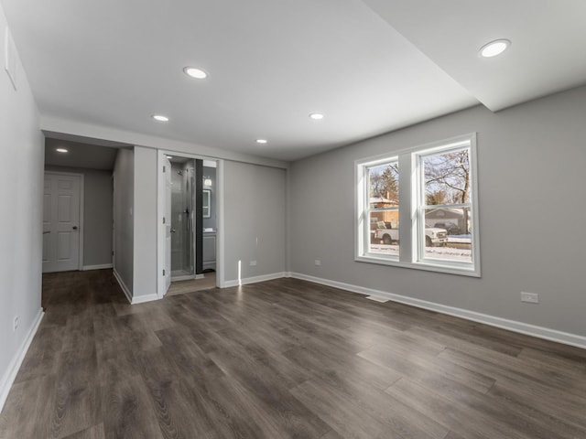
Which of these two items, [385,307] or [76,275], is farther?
[76,275]

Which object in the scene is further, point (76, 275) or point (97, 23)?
point (76, 275)

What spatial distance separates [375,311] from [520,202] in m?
1.92

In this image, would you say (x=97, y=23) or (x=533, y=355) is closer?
(x=97, y=23)

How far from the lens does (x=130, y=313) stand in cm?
334

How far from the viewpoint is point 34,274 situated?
112 inches

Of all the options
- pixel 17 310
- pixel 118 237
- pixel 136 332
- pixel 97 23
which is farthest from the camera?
pixel 118 237

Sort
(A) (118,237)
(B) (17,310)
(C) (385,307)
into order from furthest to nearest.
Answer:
(A) (118,237), (C) (385,307), (B) (17,310)

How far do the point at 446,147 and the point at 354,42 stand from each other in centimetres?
207

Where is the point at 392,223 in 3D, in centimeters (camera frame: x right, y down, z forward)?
(147, 6, 399)

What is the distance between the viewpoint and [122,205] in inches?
191

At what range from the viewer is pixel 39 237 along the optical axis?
3.18 m

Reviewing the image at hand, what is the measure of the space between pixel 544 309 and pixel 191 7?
12.4 feet

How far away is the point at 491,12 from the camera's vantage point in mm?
1518

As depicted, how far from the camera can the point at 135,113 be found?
3123mm

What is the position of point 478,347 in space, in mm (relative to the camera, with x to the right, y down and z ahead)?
(1622, 1126, 2350)

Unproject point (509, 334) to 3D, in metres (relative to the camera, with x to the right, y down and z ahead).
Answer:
(2.12, 1.13, 2.63)

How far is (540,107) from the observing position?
2.59m

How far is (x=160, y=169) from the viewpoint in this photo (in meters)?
4.03

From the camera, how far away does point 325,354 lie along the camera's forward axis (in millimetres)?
2268

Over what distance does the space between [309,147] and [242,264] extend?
2416 mm

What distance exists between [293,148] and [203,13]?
302 cm

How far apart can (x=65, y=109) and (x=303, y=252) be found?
13.2 ft
